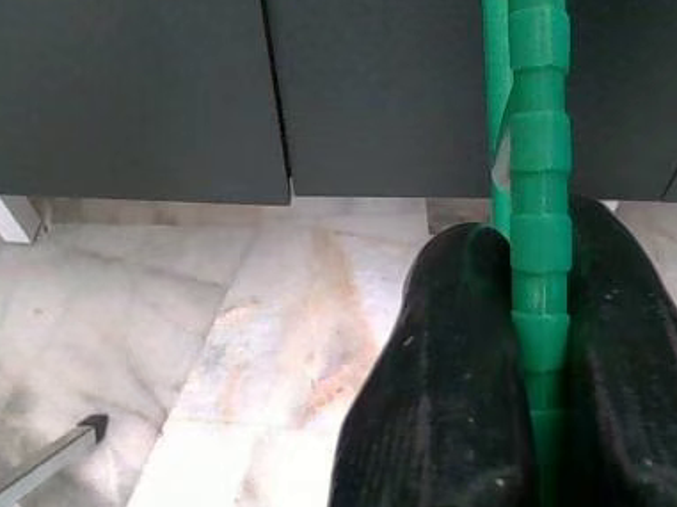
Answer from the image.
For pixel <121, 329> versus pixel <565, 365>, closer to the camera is pixel <565, 365>.
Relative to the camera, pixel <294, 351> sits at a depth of 90 centimeters.
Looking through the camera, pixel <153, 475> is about 83 centimeters away.
